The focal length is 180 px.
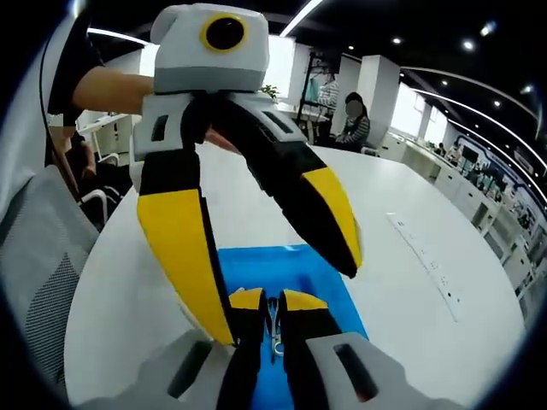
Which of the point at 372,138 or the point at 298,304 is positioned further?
the point at 372,138

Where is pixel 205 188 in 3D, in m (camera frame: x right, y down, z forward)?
(-0.141, -0.042, 0.347)

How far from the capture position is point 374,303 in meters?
0.184

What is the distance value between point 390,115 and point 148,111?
4770 millimetres

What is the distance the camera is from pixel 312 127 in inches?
82.01

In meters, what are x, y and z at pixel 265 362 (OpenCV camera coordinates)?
(-0.009, 0.143, 0.122)

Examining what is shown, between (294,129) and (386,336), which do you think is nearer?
(294,129)

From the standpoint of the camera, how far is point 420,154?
2.177 m

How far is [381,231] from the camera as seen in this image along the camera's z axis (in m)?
0.308

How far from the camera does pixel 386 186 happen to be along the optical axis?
1.625 feet

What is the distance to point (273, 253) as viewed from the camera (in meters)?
0.178

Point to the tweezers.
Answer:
(273, 330)

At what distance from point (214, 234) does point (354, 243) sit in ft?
0.721

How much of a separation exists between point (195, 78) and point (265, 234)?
22.4 cm

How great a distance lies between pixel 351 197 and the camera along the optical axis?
1.305 feet

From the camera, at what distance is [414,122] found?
3748 mm

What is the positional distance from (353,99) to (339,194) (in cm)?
217.4

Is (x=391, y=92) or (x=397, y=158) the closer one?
(x=397, y=158)
